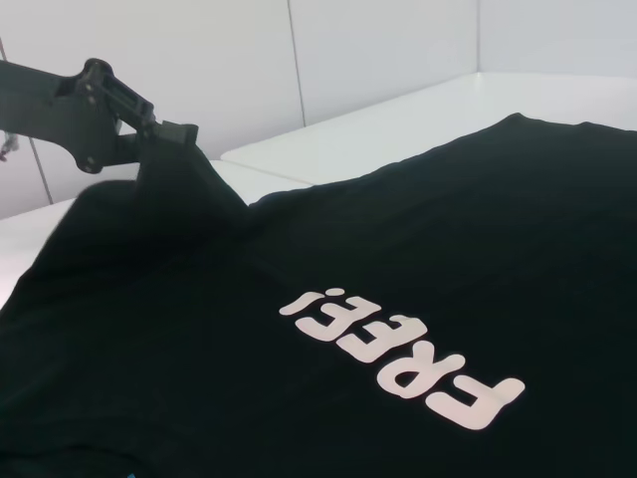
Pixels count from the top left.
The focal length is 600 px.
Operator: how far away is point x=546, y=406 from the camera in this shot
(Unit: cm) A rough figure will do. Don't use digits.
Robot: Thirty centimetres.
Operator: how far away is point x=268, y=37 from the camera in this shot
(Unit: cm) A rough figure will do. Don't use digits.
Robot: Ninety centimetres.
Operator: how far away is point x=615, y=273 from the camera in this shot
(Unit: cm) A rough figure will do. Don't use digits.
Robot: Forty-one centimetres.
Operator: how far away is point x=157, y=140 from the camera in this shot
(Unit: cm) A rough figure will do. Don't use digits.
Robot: Forty-seven centimetres.
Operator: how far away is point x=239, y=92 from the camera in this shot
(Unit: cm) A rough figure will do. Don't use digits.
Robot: Ninety centimetres.
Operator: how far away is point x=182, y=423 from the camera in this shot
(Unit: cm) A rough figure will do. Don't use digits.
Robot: Thirty-two centimetres.
